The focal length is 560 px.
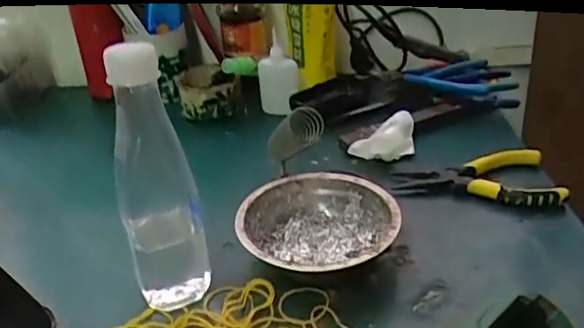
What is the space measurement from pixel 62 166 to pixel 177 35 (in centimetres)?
23.8

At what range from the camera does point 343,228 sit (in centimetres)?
46.5

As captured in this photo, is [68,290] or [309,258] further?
[68,290]

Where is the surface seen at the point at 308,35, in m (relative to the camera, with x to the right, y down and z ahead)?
(0.020, -0.155, 0.670)

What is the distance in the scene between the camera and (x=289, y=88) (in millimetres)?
638

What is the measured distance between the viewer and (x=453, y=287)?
0.407 meters

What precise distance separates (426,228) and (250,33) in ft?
1.207

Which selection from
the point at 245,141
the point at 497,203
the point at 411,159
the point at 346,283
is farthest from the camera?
the point at 245,141

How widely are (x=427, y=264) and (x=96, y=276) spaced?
56.0 centimetres

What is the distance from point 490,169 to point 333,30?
10.59 inches

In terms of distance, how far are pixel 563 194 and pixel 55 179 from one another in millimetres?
628

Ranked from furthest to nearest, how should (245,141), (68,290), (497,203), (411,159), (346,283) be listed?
(68,290) > (245,141) > (411,159) > (497,203) > (346,283)

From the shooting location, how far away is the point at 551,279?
15.99 inches

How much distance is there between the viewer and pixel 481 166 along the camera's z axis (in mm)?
494

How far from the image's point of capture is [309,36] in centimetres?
66.8

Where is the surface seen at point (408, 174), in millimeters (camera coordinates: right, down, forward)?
(106, 9, 509)

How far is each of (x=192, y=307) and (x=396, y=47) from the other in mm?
342

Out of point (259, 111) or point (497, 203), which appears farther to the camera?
point (259, 111)

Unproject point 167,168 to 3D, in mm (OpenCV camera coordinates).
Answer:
(-87, 3, 388)

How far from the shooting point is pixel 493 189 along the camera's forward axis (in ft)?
1.549

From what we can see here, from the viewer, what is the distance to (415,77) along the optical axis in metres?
0.551

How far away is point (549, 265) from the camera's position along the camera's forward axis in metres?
0.415
